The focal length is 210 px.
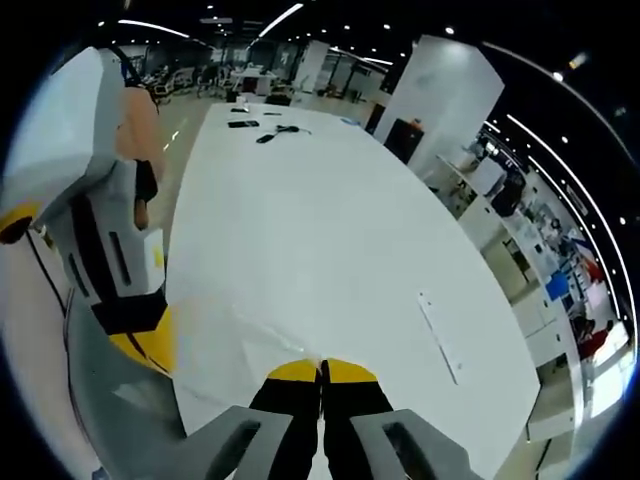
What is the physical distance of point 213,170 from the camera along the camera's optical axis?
23.29 inches

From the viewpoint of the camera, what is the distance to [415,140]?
224.5 cm

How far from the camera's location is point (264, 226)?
509 millimetres

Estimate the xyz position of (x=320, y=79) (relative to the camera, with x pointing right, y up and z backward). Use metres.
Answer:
(-0.007, 5.172, -4.537)

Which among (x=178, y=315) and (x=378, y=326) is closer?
(x=178, y=315)

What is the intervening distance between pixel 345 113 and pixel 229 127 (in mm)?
4609

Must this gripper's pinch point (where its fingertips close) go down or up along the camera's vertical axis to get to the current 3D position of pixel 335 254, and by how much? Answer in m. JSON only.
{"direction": "up", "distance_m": 0.063}

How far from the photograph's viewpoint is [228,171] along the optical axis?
0.611m

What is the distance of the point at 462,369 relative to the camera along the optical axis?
41.5 cm

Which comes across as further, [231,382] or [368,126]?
[368,126]

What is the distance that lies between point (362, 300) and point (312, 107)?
16.326 feet

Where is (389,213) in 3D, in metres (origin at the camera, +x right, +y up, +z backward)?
(0.251, 0.161, -0.734)

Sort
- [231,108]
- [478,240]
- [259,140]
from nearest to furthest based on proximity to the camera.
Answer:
[259,140]
[231,108]
[478,240]

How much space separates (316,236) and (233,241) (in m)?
0.209

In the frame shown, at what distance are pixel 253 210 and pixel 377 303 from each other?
1.281 feet

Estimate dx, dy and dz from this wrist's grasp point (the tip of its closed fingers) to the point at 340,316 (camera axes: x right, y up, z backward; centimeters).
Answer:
(2.9, -6.6, -29.5)

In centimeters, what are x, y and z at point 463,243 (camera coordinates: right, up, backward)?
(66.1, 6.5, -82.1)

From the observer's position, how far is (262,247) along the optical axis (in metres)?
0.469

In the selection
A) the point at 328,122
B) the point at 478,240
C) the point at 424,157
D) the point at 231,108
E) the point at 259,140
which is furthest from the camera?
the point at 424,157

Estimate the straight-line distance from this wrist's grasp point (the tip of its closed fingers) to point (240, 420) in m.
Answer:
0.086

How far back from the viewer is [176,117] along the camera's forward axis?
8.787 ft

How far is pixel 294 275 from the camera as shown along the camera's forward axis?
450mm

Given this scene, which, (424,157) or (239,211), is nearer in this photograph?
(239,211)

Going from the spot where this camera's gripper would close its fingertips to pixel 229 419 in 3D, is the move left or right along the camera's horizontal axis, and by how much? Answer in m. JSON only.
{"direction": "left", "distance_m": 0.041}

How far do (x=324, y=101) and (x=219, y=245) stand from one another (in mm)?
5997

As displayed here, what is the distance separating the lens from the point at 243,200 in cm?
54.5

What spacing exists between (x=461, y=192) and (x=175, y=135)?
4467 mm
